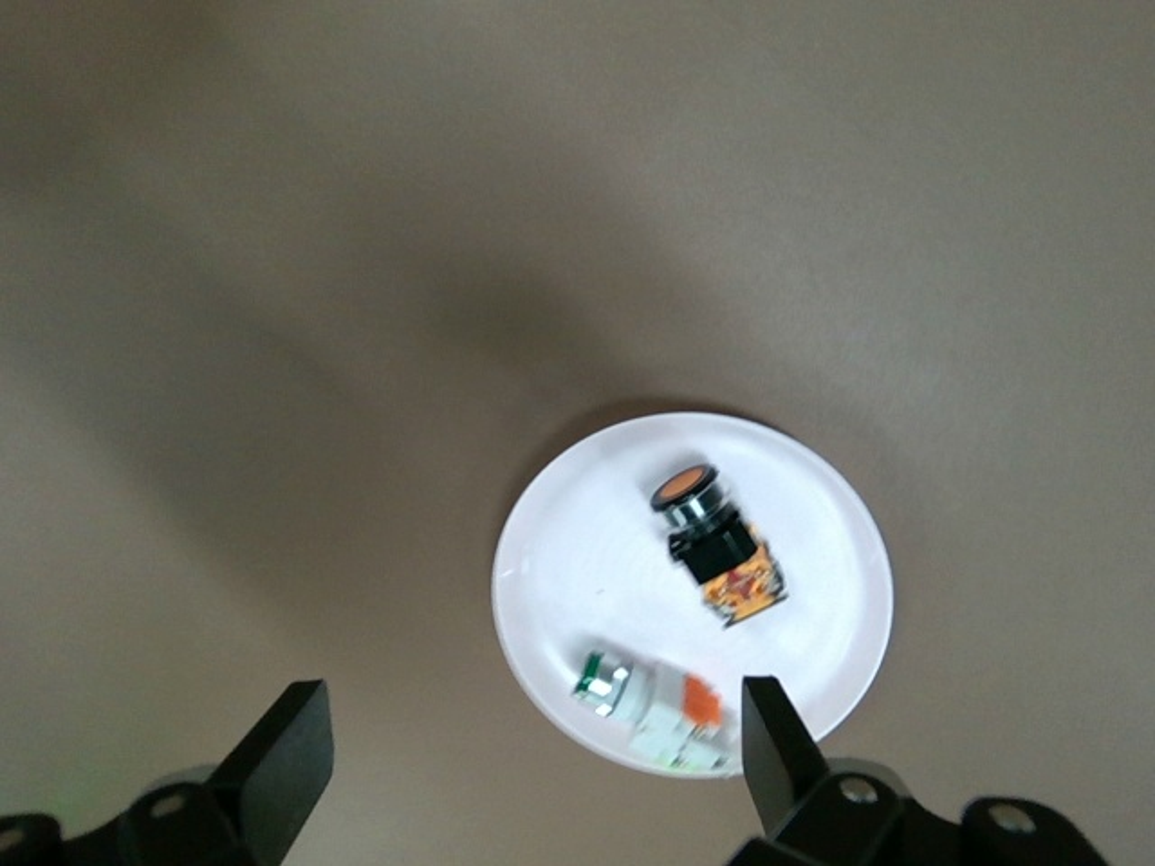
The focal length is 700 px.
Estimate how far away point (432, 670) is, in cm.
36.2
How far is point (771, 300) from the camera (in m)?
0.297
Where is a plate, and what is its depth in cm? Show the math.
Pixel: (587, 578)
Opposite edges: (493, 595), (892, 595)
Apparent size = 892 - 493 = 399 px
Physical size ≈ 17.7 cm
Depth = focal length · physical size / apparent size = 700 · 17.7 / 399 = 31.1 cm
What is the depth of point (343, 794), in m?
0.388
